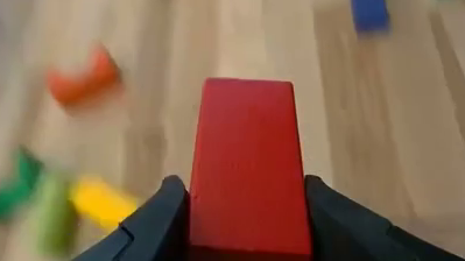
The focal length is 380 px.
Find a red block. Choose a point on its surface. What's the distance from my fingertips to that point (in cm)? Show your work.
Where the fingertips would meet: at (240, 197), depth ≈ 11.0 cm
Red block: at (249, 234), depth ≈ 8.5 cm
Ahead = object depth − fingertip depth = 8.5 − 11.0 = -2.5 cm
Right of the fingertips ≈ 0.0 cm
Down from the fingertips ≈ 0.4 cm
Straight-line distance = √(ahead² + right² + down²) = √((-2.5)² + 0.0² + 0.4²) = 2.5 cm
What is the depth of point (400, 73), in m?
0.29
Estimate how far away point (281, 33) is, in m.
0.34
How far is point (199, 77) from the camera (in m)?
0.34
